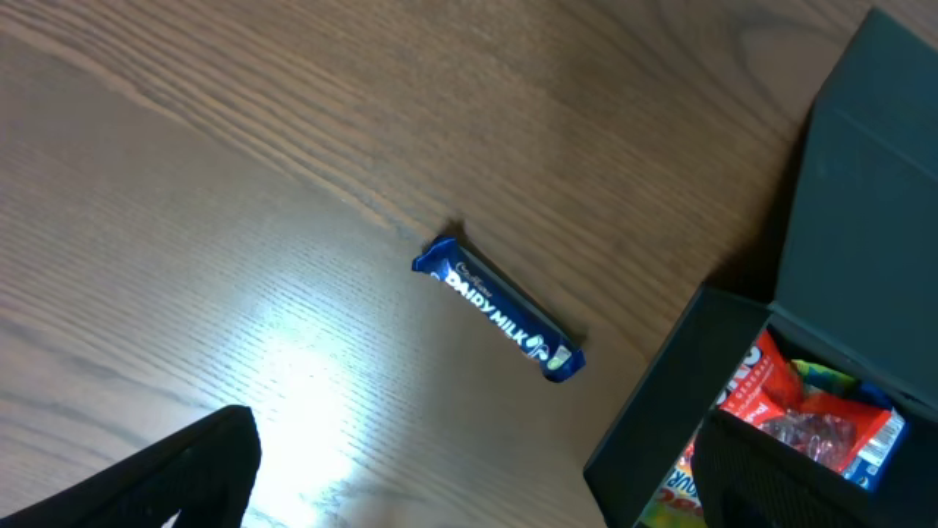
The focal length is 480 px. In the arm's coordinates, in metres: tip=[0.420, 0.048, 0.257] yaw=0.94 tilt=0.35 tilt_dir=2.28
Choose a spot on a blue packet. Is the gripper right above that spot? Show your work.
Blue packet: at (447, 261)
Spot straight below the gripper: (441, 274)
Gap right in the picture ≈ 0.004 m
Gap up in the picture ≈ 0.009 m
Picture right, in the arm's axes = (cos(yaw), sin(yaw)) = (cos(0.94), sin(0.94)) = (0.590, 0.808)
Picture up, in the arm's axes = (-sin(yaw), cos(yaw)) = (-0.808, 0.590)
Move = gap right × picture right + gap up × picture up = 0.004 × (0.590, 0.808) + 0.009 × (-0.808, 0.590) = (-0.005, 0.009) m
New position = tip + move = (0.420, 0.048) + (-0.005, 0.009) = (0.415, 0.057) m
Length of the move = √((-0.005)² + 0.009²) = 0.010 m
Lined up (within 0.02 m)? 0.010 < 0.02, so yes
